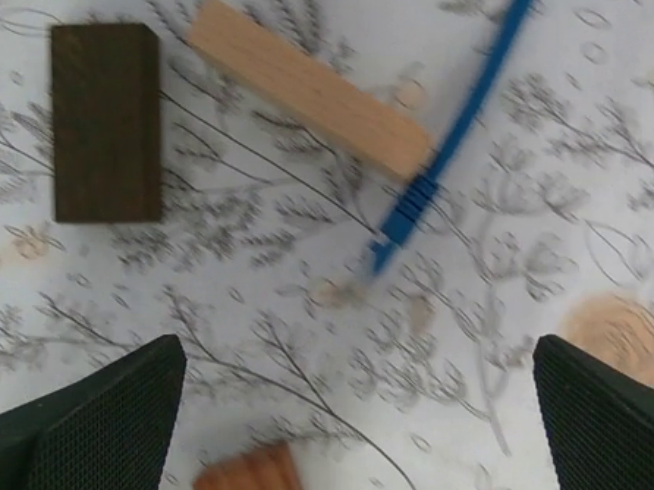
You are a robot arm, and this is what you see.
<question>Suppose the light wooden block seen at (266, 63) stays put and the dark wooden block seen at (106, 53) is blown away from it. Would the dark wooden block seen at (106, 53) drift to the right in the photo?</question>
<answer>no</answer>
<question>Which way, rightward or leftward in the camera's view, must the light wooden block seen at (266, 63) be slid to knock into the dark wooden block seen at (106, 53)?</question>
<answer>leftward</answer>
